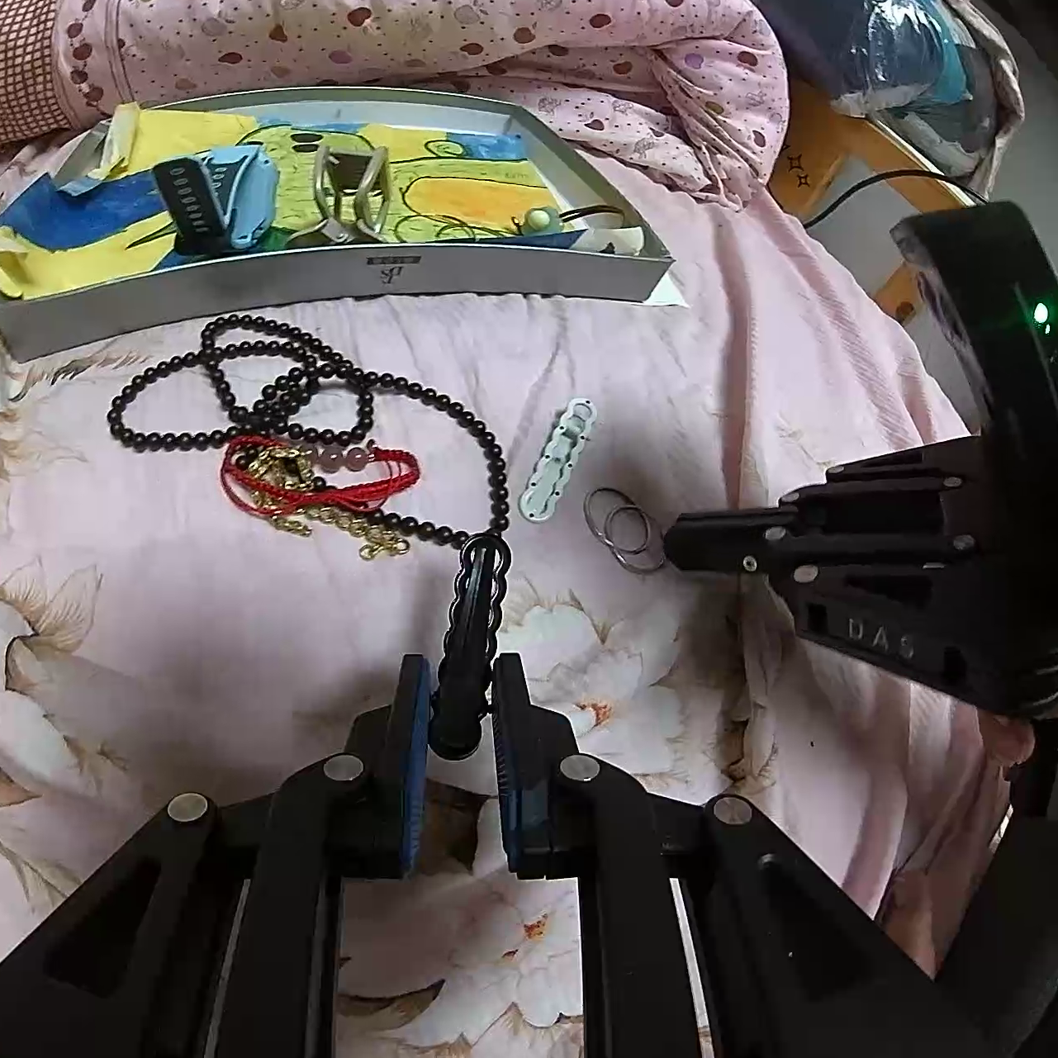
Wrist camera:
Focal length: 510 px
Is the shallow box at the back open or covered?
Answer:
It is open, with its contents showing.
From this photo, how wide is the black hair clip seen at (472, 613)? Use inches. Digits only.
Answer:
0.5
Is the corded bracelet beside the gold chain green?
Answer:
No, the corded bracelet is red.
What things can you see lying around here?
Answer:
There are hair clips, a dark beaded strand, a red cord bracelet, gold-coloured chain, two thin rings and a shallow box on a floral bedspread, along with black grippers.
